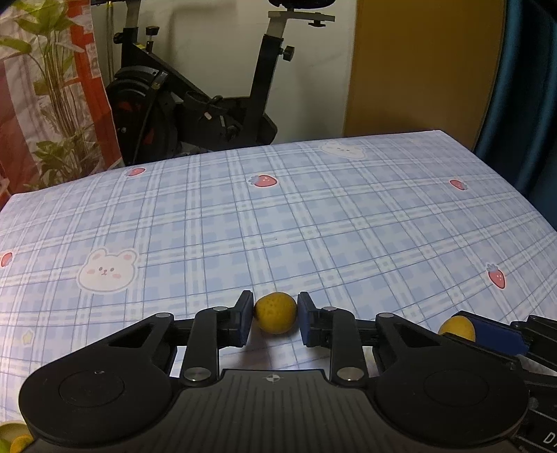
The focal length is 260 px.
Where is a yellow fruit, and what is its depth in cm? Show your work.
Position in the image: (275, 308)
Opposite edges: (275, 292), (275, 334)
Span in pixels = 334 - 292 = 42 px
Actual span ≈ 2.4 cm
Depth = focal length * actual span / span in pixels = 260 * 2.4 / 42 = 14.9 cm
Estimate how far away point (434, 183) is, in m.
0.278
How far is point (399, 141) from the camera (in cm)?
36.0
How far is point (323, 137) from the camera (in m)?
1.140
